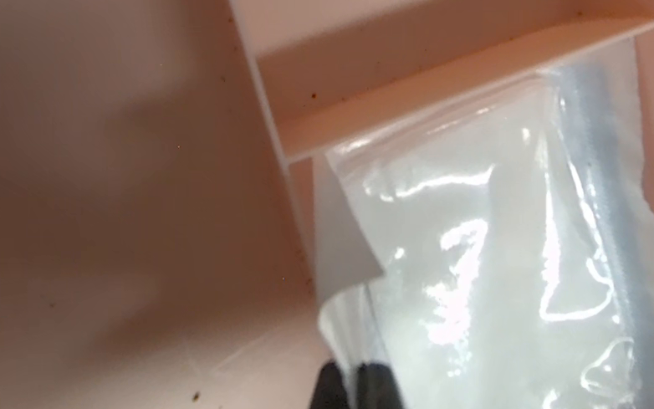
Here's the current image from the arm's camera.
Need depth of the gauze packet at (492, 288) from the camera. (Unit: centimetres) around 12.7 cm
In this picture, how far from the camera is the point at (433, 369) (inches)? around 5.2 in
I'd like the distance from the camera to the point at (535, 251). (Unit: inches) around 4.9 in
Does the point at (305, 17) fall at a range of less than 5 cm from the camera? no
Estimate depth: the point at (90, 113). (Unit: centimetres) around 10.2 cm
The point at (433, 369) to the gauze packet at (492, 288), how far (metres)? around 0.021 m
